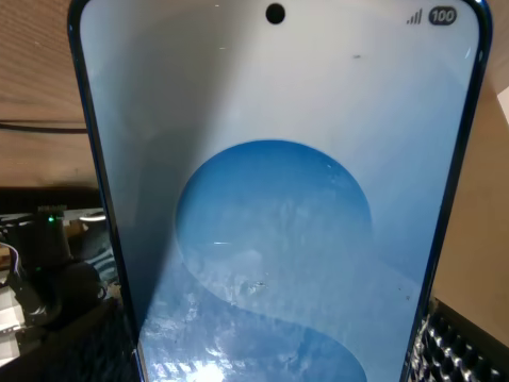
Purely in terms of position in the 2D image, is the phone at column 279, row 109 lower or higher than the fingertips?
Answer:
higher
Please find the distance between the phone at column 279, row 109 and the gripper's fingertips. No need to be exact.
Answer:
2 in
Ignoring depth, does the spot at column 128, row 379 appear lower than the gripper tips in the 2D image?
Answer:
yes
